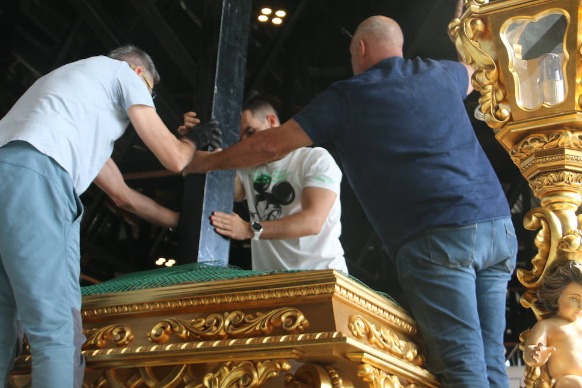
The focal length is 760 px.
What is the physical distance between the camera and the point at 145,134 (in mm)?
2289

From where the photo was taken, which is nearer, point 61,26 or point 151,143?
point 151,143

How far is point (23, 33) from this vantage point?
6616 millimetres

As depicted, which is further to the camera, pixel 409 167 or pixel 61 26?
pixel 61 26

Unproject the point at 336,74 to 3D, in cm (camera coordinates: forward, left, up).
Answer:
(675, -40, 106)

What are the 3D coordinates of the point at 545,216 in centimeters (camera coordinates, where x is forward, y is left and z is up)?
(147, -48, -4)

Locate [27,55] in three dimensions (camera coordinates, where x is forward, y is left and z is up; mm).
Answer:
(6742, 2353, 1236)

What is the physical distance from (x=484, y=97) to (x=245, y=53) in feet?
5.57

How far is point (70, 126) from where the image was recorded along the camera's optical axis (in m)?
2.02

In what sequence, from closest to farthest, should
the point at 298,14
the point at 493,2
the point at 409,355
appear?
the point at 493,2 < the point at 409,355 < the point at 298,14

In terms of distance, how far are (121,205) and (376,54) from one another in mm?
1109

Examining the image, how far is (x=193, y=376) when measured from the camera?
183 centimetres

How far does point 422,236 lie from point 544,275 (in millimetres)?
705

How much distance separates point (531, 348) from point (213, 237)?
4.76 ft

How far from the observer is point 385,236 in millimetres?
2258

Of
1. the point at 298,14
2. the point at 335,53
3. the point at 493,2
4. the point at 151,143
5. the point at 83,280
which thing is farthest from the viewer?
the point at 83,280

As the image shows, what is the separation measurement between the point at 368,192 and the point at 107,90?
827 mm

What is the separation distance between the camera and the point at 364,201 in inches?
92.8

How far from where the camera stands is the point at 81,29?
6.24 m

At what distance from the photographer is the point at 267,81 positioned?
719cm

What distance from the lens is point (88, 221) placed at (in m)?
8.05

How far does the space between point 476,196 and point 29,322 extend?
1250mm

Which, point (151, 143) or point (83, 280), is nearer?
point (151, 143)
